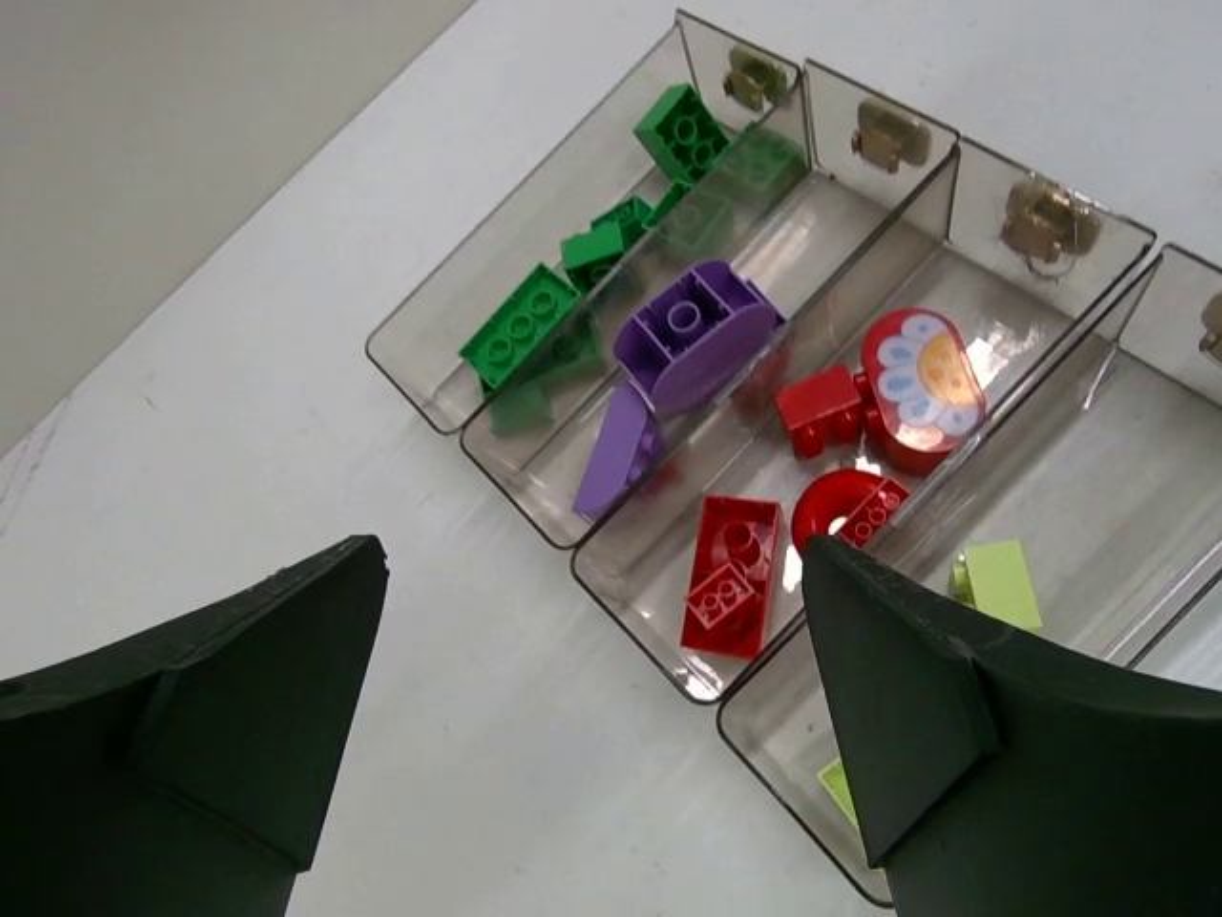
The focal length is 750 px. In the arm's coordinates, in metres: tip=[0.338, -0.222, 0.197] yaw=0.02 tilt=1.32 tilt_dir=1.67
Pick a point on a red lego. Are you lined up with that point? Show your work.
Red lego: at (739, 530)
Where the gripper would land if lowered vertically: (742, 677)
Gap right in the image ≈ 0.006 m
Gap up in the image ≈ 0.057 m
Image right, in the arm's axes = (cos(yaw), sin(yaw)) = (cos(0.02), sin(0.02)) = (1.000, 0.020)
Image up, in the arm's axes = (-sin(yaw), cos(yaw)) = (-0.020, 1.000)
Move = gap right · image right + gap up · image up = 0.006 · (1.000, 0.020) + 0.057 · (-0.020, 1.000) = (0.005, 0.057) m
Target = tip + move = (0.338, -0.222) + (0.005, 0.057) = (0.343, -0.165) m
Length of the move = √(0.005² + 0.057²) = 0.057 m
Lined up (within 0.02 m)? 0.057 ≥ 0.02, so no
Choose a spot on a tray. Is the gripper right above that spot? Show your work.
Tray: at (1093, 469)
Where the gripper would land if lowered vertically: (742, 677)
Gap right in the image ≈ 0.145 m
Gap up in the image ≈ 0.073 m
Image right, in the arm's axes = (cos(yaw), sin(yaw)) = (cos(0.02), sin(0.02)) = (1.000, 0.020)
Image up, in the arm's axes = (-sin(yaw), cos(yaw)) = (-0.020, 1.000)
Move = gap right · image right + gap up · image up = 0.145 · (1.000, 0.020) + 0.073 · (-0.020, 1.000) = (0.144, 0.076) m
Target = tip + move = (0.338, -0.222) + (0.144, 0.076) = (0.482, -0.146) m
Length of the move = √(0.144² + 0.076²) = 0.163 m
Lined up (within 0.02 m)? 0.163 ≥ 0.02, so no
